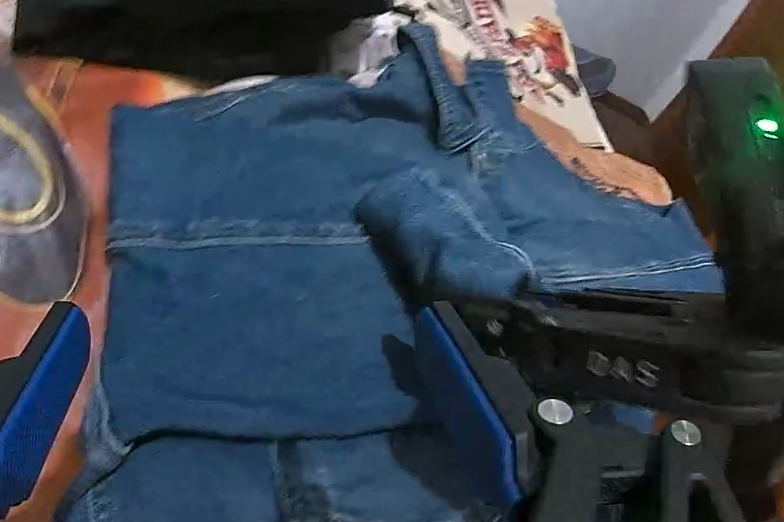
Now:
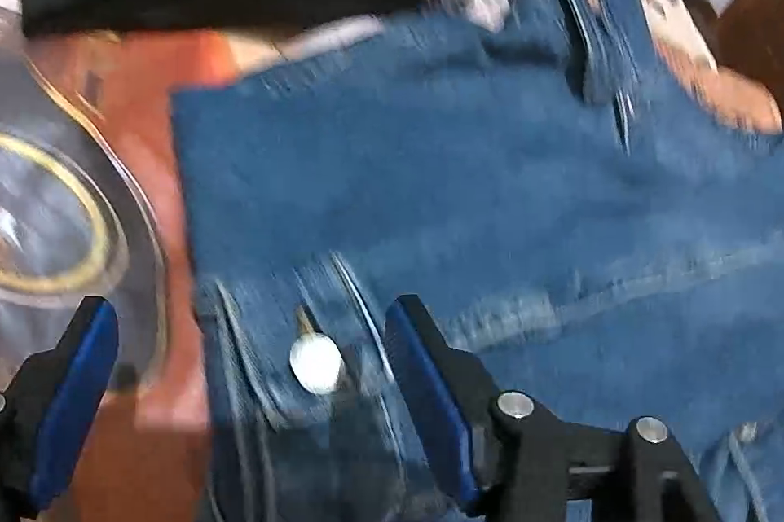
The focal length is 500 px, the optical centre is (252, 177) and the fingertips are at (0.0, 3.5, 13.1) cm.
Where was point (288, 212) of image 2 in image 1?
[185, 197]
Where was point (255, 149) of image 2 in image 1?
[168, 152]
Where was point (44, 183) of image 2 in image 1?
[13, 150]
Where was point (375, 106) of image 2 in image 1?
[260, 132]
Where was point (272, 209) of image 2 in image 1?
[174, 194]
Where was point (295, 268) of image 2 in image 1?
[183, 231]
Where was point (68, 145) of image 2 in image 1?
[33, 128]
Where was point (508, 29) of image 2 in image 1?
[373, 87]
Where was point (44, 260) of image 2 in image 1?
[4, 200]
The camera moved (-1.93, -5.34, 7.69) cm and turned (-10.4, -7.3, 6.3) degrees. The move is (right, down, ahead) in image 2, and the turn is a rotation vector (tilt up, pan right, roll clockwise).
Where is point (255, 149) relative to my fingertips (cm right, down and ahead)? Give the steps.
Same point in image 1: (168, 152)
Lens distortion: small
Without the rotation = (168, 152) rotated by (10.4, 7.3, -6.3) degrees = (224, 66)
Disparity in y = 66 − 149 = -83 px
Pixels from centre = 66 − 177 = -111 px
Depth = (focal length × move down − pixels from centre × move ahead) ÷ disparity = (500 × (-5.34) − (-111) × 7.69) ÷ (-83) = (-2670 − (-853.59)) ÷ (-83) = -1816.41 ÷ (-83) = 21.9 cm
Right of the camera = (x − centre x) × depth ÷ focal length = (255 − 252) × 21.9 ÷ 500 = 0.1 cm
Down from the camera = (y − centre y) × depth ÷ focal length = (149 − 177) × 21.9 ÷ 500 = -1.2 cm
Offset = (right, down, depth) − fingertips = (0.1, -1.2, 21.9) − (0.0, 3.5, 13.1) = (0.1, -4.7, 8.8) cm
Would closing now pinch that exact spot? no
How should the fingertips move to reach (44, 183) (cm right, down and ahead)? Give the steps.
Same point in image 1: (13, 150)
Lens distortion: noticeable, but triangulation still works here
Without the rotation = (13, 150) rotated by (10.4, 7.3, -6.3) degrees = (77, 83)
Disparity in y = 83 − 183 = -100 px
Pixels from centre = 83 − 177 = -94 px
Depth = (focal length × move down − pixels from centre × move ahead) ÷ disparity = (500 × (-5.34) − (-94) × 7.69) ÷ (-100) = (-2670 − (-722.86)) ÷ (-100) = -1947.14 ÷ (-100) = 19.5 cm
Right of the camera ≈ -8.6 cm
Down from the camera ≈ 0.2 cm
Offset = (right, down, depth) − fingertips = (-8.6, 0.2, 19.5) − (0.0, 3.5, 13.1) = (-8.6, -3.3, 6.4) cm
Would closing now pinch that exact spot? no
